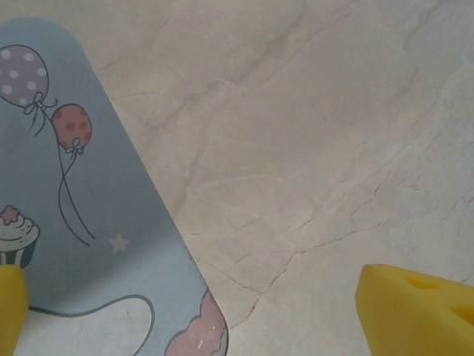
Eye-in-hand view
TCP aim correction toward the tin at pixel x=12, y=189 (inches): 2 to the left, then 1 up
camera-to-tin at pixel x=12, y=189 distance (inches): 4
